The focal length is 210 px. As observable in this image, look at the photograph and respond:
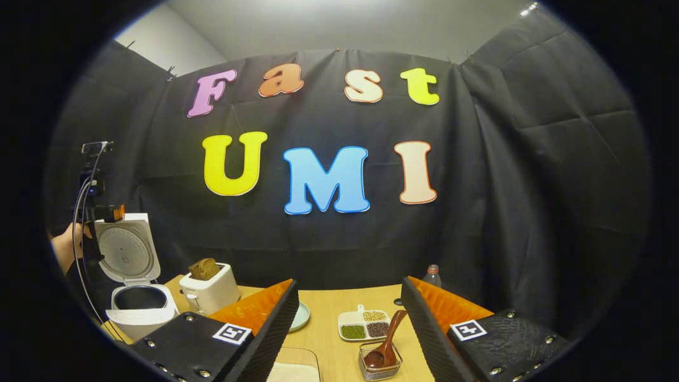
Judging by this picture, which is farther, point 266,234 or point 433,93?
point 433,93

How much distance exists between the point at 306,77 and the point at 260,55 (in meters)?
0.36

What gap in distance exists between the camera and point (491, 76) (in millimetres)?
693

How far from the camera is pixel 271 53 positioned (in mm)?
855

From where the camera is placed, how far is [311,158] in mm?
808

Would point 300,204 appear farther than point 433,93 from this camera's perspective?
No

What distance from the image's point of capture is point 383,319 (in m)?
0.47

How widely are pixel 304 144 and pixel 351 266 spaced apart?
1.940 ft

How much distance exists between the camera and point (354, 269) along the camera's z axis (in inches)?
30.70

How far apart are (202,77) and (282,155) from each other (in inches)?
29.75

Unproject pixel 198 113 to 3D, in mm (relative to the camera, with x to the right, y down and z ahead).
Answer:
(-698, -432, 764)

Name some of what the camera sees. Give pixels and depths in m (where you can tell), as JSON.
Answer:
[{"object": "pale green plate", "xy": [301, 316], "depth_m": 0.514}, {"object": "small bottle", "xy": [432, 275], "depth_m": 0.450}, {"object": "white toaster", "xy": [209, 290], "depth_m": 0.437}, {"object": "brown wooden spoon", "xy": [386, 344]}, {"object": "white rice cooker", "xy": [137, 309]}, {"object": "wooden table", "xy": [346, 370]}]

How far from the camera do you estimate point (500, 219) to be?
0.62m

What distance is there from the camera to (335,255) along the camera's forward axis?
783 mm

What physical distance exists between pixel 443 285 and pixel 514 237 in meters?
0.39

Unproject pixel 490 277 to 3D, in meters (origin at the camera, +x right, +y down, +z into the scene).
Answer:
(0.609, 0.398, 0.596)

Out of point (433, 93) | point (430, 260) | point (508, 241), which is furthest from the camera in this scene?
point (433, 93)

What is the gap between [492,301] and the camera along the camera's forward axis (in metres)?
0.53
